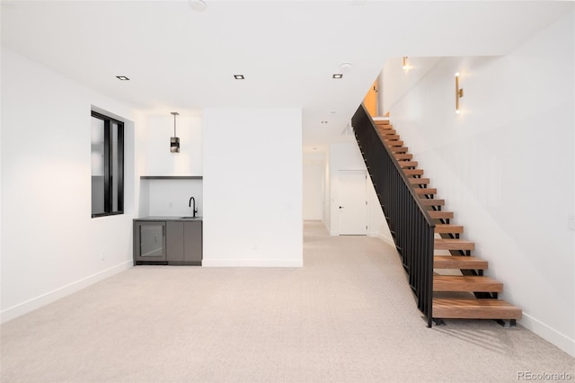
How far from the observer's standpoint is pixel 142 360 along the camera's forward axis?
240 cm

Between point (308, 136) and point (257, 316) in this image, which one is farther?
point (308, 136)

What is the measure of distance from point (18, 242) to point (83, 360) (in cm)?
179

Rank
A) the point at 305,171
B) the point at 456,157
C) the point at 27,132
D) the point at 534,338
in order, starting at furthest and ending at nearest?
1. the point at 305,171
2. the point at 456,157
3. the point at 27,132
4. the point at 534,338

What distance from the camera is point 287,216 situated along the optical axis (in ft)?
17.7

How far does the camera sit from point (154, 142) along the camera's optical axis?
19.9 feet

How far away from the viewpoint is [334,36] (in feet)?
9.56

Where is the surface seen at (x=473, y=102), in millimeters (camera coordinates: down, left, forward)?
(-1171, -2431, 3893)

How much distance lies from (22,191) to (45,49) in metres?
1.58

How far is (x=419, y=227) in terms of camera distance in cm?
335

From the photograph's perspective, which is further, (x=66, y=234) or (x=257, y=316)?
(x=66, y=234)

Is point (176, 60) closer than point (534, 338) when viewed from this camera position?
No

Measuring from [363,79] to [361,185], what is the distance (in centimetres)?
566

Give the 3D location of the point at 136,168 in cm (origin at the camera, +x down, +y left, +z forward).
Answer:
(-43, 287, 563)

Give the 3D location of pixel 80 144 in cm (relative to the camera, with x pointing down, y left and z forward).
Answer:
(-67, 293, 420)

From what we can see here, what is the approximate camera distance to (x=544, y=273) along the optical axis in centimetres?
281

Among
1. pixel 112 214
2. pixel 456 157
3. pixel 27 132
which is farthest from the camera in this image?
pixel 112 214

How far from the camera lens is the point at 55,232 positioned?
3.77 metres

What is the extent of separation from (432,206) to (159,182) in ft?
16.9

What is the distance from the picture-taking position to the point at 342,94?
466 centimetres

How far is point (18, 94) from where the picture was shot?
10.9 feet

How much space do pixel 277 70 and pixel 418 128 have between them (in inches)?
129

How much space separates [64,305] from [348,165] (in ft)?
25.2
